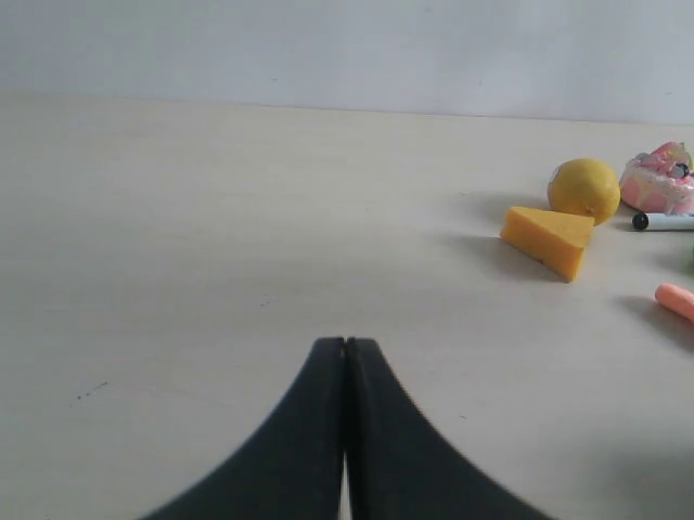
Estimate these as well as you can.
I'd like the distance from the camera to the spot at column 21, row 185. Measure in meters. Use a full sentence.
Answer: The range from the camera to the spot at column 21, row 185 is 0.477 meters.
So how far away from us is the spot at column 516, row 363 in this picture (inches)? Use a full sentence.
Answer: Measured from the camera, the spot at column 516, row 363 is 13.1 inches away.
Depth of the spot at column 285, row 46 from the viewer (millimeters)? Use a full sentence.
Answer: From the viewpoint of this photo, the spot at column 285, row 46 is 640 millimeters away.
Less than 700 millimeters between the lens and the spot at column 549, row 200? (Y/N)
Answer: Y
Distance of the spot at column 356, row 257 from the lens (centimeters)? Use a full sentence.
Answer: Seen from the camera, the spot at column 356, row 257 lies at a depth of 41.5 centimeters.
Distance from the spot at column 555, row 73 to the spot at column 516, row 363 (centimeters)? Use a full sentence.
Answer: The segment joining the spot at column 516, row 363 and the spot at column 555, row 73 has a length of 48.2 centimeters.
